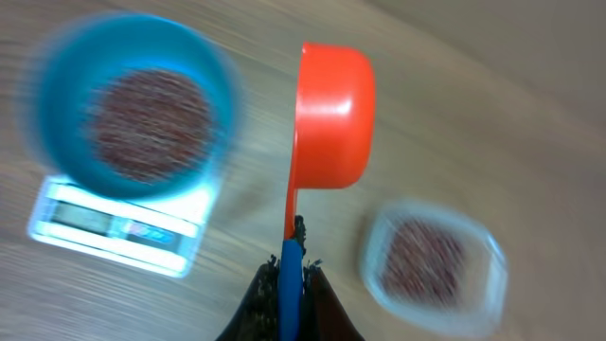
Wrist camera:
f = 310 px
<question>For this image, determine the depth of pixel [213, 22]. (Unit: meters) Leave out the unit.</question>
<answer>0.390</answer>
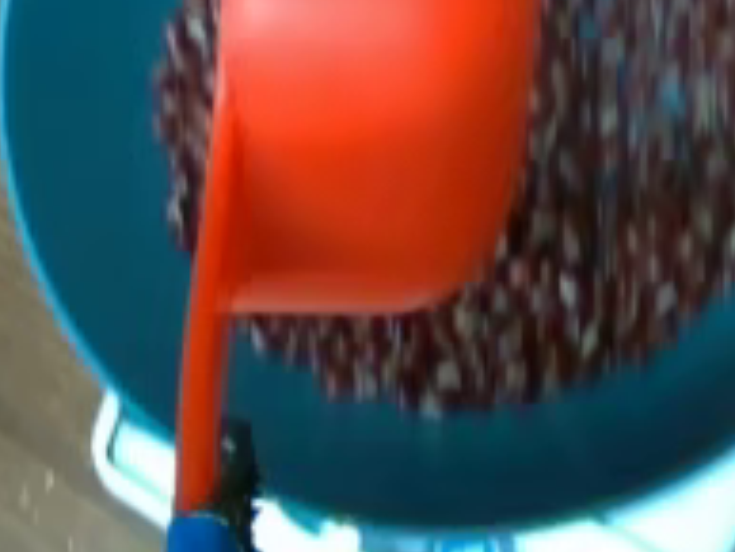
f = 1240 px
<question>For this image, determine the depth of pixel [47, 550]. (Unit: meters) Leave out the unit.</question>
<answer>0.356</answer>
